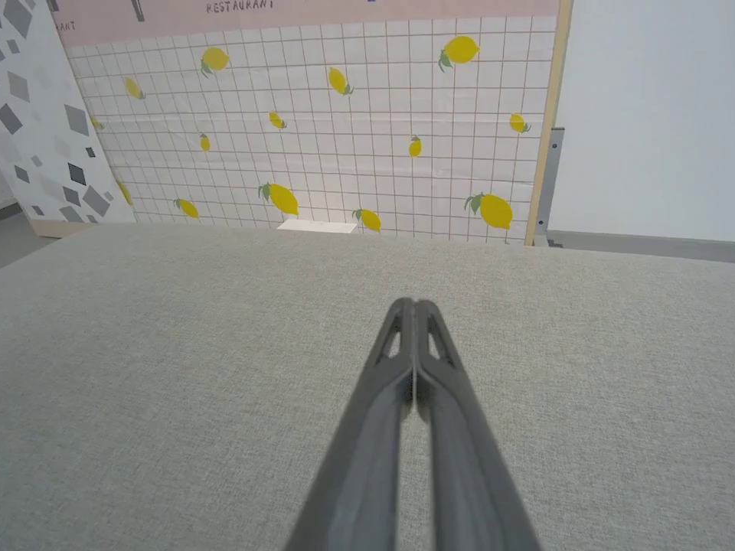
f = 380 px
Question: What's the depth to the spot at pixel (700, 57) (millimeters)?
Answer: 744

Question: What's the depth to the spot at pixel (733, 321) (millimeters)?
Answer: 297

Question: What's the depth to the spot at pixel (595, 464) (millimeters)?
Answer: 208

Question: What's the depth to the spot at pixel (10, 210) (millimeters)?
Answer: 1792

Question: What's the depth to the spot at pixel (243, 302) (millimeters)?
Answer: 376

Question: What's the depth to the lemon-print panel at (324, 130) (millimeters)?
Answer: 942

